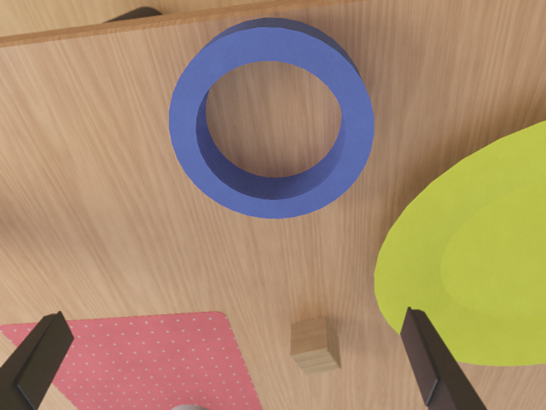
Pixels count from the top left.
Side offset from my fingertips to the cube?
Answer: right: 1.7 inches
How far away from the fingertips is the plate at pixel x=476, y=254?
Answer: 8.3 inches
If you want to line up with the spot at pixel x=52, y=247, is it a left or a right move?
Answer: left
